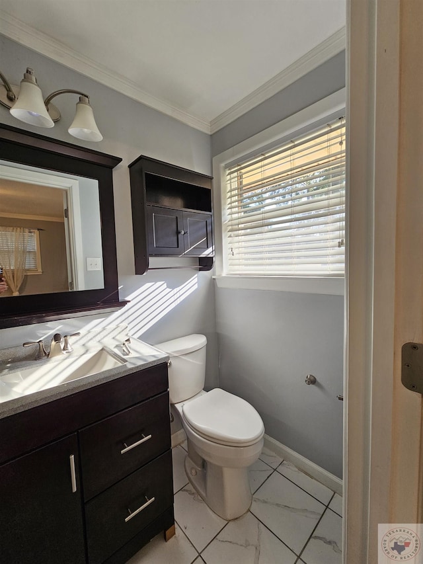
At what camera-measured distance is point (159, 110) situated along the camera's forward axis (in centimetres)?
159

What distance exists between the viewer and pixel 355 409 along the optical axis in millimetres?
513

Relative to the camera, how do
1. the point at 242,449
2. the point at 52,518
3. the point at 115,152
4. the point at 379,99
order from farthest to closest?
the point at 115,152, the point at 242,449, the point at 52,518, the point at 379,99

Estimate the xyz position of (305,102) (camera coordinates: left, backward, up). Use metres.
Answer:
(-0.53, -1.36, 1.01)

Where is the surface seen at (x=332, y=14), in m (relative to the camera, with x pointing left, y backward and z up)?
(-0.55, -1.10, 1.21)

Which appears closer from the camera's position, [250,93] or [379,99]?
[379,99]

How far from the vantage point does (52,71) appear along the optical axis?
4.00ft

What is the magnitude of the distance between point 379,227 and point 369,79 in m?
0.29

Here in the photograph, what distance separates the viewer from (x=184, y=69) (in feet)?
4.47

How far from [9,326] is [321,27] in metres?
2.03

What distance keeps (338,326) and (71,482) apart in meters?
1.36

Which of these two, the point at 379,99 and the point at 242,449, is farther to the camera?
the point at 242,449

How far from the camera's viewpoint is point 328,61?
1.25 m

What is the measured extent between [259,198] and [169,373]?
130cm

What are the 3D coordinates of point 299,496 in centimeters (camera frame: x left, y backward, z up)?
(-49, -137, -121)

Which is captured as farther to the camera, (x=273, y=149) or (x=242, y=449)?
(x=273, y=149)

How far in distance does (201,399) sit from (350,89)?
1.57 metres

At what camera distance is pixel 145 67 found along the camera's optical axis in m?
1.34

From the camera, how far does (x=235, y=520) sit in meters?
1.25

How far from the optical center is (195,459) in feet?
4.92

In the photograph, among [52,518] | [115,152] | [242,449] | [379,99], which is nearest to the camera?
[379,99]

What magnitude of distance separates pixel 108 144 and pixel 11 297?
3.21ft

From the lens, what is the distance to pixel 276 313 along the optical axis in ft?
5.18
